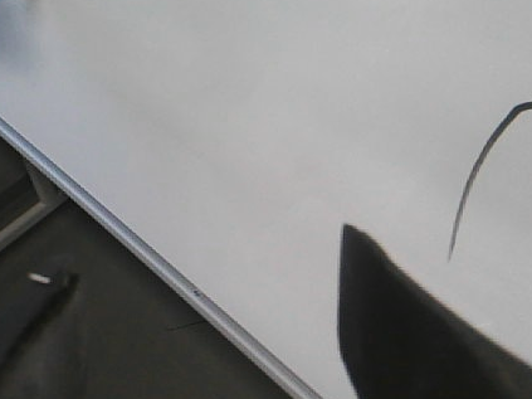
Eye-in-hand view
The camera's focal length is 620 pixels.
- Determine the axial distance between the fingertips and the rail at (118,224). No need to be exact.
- 0.39 m.
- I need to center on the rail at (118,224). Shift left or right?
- Left.
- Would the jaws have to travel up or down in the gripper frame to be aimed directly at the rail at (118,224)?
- Down.
